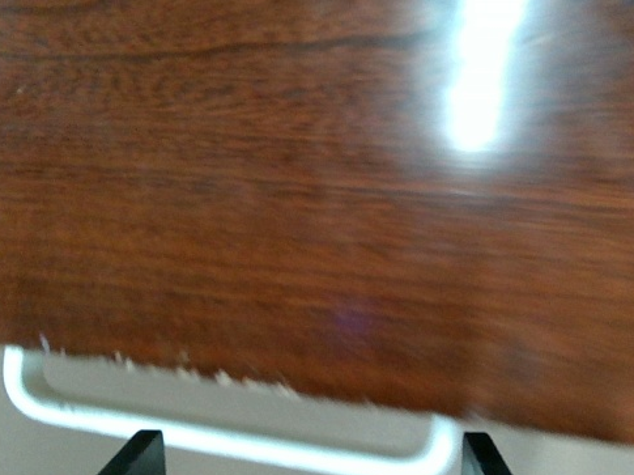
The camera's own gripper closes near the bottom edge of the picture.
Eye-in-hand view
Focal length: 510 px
**Question:** How far are you from the white handle? Measure from the fingertips. Tell me briefly.
**Answer:** 104mm in a straight line.

